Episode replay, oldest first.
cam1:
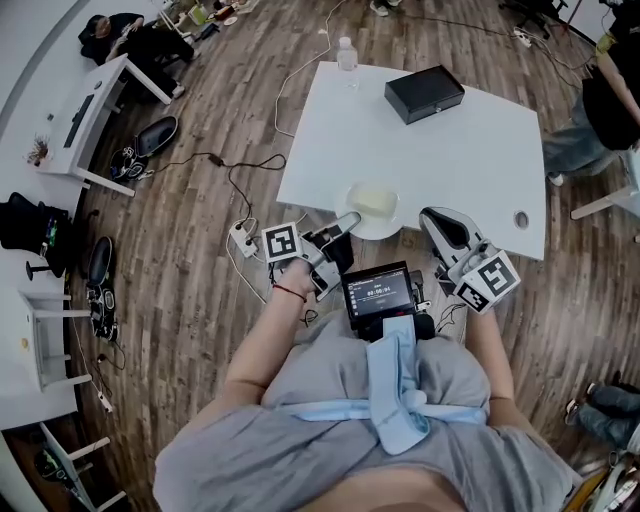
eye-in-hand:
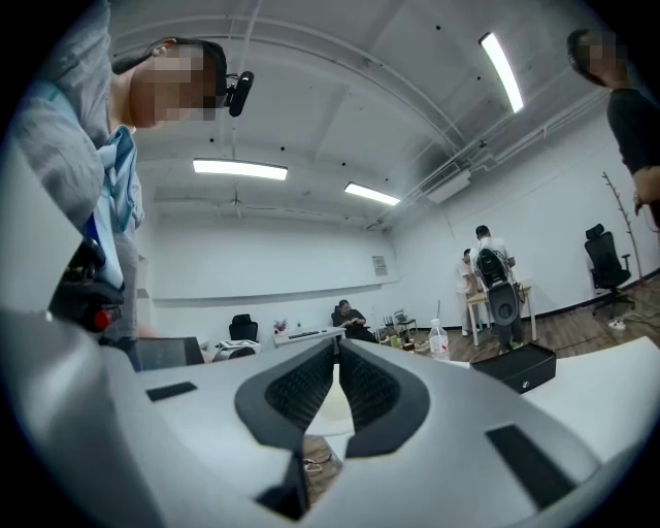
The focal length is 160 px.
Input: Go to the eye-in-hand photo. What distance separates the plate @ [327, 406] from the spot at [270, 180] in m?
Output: roughly 3.03m
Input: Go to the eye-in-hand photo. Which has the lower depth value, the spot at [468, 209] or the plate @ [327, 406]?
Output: the plate @ [327, 406]
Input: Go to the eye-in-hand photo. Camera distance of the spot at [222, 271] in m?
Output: roughly 2.46m
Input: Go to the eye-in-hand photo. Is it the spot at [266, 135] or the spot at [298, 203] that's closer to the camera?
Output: the spot at [266, 135]
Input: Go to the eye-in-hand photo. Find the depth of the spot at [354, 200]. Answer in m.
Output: roughly 3.40m
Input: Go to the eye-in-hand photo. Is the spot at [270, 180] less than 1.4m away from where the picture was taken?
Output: no
